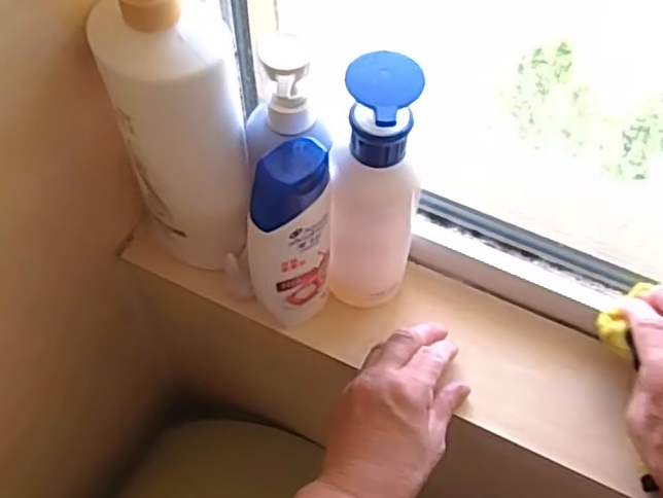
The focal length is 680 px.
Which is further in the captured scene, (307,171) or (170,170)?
(170,170)

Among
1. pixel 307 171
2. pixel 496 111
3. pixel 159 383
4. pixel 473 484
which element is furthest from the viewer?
pixel 473 484

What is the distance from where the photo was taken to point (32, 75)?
39.0 cm

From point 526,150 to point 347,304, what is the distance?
0.236 meters

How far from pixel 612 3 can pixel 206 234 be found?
15.46 inches

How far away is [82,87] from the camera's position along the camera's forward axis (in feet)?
1.409

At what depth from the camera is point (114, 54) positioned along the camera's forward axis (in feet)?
1.310

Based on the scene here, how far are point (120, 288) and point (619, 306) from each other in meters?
0.395

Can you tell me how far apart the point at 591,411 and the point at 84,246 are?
0.389 m

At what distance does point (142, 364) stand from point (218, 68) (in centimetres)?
37.3

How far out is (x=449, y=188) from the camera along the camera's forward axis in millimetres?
654

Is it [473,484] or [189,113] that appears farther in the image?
[473,484]

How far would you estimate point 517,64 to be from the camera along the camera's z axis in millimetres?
626

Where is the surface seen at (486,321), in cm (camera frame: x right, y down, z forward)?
(12.2, 5.7, 54.0)

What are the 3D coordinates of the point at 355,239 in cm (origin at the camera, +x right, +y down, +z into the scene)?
(1.6, -0.7, 46.0)

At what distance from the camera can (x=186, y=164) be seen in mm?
444

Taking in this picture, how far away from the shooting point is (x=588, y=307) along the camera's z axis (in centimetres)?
50.3

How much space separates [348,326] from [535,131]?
10.26 inches

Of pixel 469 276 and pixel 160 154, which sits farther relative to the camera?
pixel 469 276

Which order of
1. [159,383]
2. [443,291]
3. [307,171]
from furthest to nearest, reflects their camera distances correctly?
1. [159,383]
2. [443,291]
3. [307,171]

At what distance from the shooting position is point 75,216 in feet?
1.595

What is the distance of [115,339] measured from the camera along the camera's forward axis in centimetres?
60.9

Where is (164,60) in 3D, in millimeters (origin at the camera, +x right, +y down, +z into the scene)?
(-94, -106, 385)
